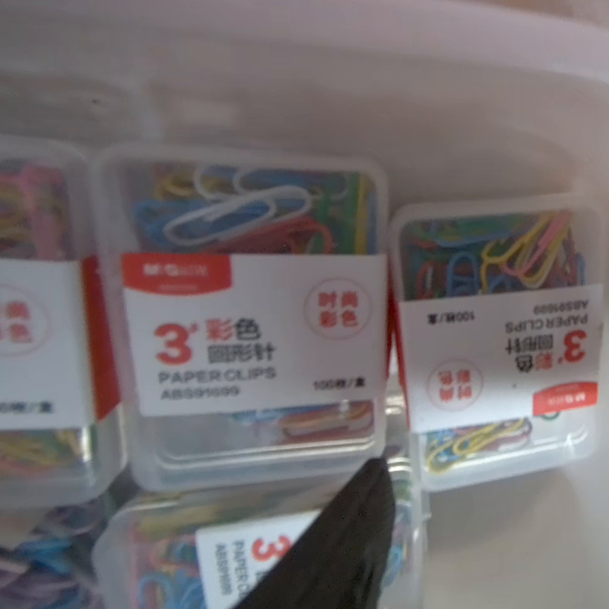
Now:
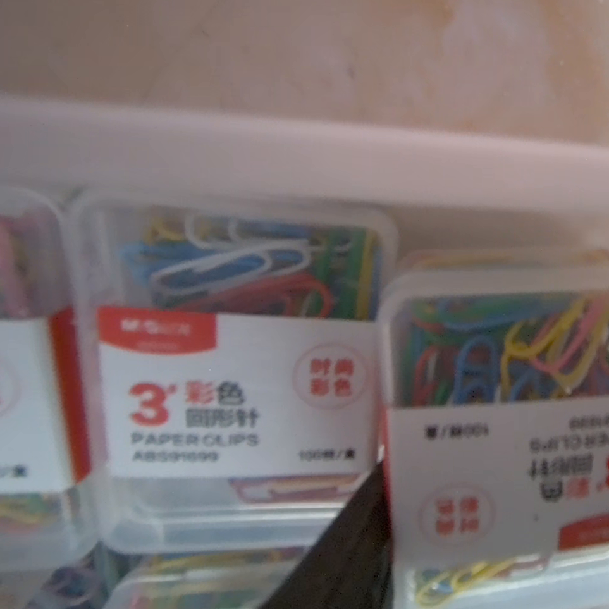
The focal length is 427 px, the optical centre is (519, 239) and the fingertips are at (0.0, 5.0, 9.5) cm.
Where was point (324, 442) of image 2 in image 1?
[335, 372]
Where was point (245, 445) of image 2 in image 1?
[264, 378]
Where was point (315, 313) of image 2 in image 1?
[319, 251]
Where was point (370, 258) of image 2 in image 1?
[364, 203]
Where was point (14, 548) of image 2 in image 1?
[32, 488]
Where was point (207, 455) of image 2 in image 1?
[229, 390]
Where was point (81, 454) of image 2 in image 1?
[103, 392]
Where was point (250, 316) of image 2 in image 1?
[262, 255]
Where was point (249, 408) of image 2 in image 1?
[265, 342]
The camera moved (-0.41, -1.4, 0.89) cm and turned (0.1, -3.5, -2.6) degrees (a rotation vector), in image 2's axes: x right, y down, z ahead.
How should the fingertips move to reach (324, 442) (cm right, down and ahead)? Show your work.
In image 1: (335, 372)
Lens distortion: small
Without the rotation = (335, 372) rotated by (-0.1, 3.5, 2.6) degrees = (359, 362)
Shift in y = 362 - 442 = -80 px
Pixels from centre = 362 - 239 = 123 px
Depth = (focal length * move down - pixels from centre * move ahead) / shift = (427 * (-1.4) - 123 * 0.89) / (-80) = (-597.8 - 109.47) / (-80) = -707.27 / (-80) = 8.8 cm
Right of the camera ≈ -4.1 cm
Down from the camera ≈ 4.0 cm
Offset = (right, down, depth) - fingertips = (-4.1, 4.0, 8.8) - (0.0, 5.0, 9.5) = (-4.1, -1.0, -0.7) cm
Between the fingers? maybe
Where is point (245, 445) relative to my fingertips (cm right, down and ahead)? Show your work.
In image 1: (264, 378)
Lens distortion: small
Without the rotation = (264, 378) rotated by (-0.1, 3.5, 2.6) degrees = (292, 363)
Shift in y = 363 - 445 = -82 px
Pixels from centre = 363 - 239 = 124 px
Depth = (focal length * move down - pixels from centre * move ahead) / shift = (427 * (-1.4) - 124 * 0.89) / (-82) = (-597.8 - 110.36) / (-82) = -708.16 / (-82) = 8.6 cm
Right of the camera ≈ -5.6 cm
Down from the camera ≈ 3.9 cm
Offset = (right, down, depth) - fingertips = (-5.6, 3.9, 8.6) - (0.0, 5.0, 9.5) = (-5.6, -1.1, -0.9) cm
Between the fingers? no
